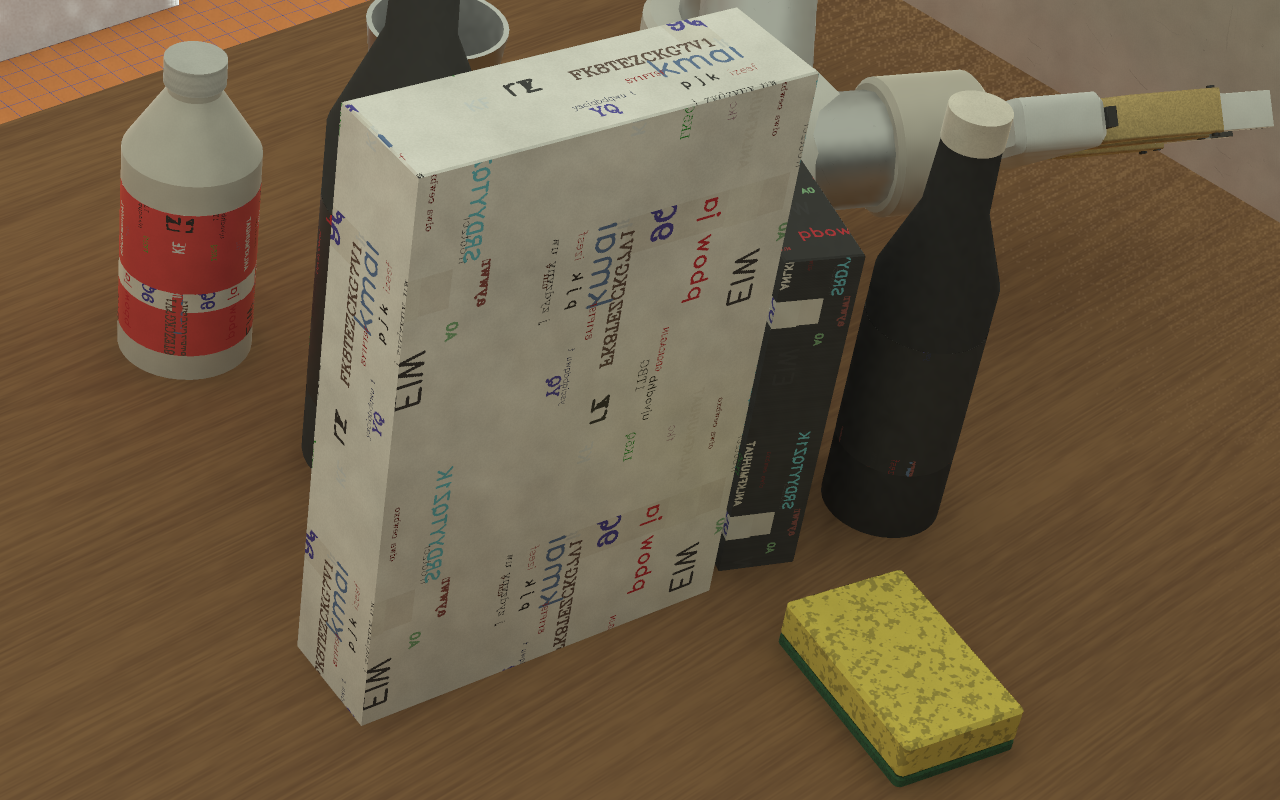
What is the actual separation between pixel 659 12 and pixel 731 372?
1.650 ft

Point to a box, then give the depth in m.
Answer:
(540, 349), 1.042 m

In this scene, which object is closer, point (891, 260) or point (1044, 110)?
point (891, 260)

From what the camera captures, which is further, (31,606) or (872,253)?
(872,253)

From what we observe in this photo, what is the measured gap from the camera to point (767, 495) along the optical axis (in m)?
1.210

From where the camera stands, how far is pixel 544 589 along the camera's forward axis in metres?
1.141

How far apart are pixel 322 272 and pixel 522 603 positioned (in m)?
0.181

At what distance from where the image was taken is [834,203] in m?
1.337

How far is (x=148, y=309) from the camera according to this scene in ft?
4.155

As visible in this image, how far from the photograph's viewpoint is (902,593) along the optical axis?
1.199 metres

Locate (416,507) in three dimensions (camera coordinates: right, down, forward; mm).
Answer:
(-92, 44, 1054)

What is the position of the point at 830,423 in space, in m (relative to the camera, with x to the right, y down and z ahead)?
(0.099, 0.012, 1.336)

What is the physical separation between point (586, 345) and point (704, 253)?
0.207ft

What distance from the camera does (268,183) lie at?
143.6 centimetres

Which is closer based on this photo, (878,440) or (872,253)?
(878,440)

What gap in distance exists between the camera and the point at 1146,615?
125.2 cm

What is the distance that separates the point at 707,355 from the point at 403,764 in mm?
219

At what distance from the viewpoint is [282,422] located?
1.274 m
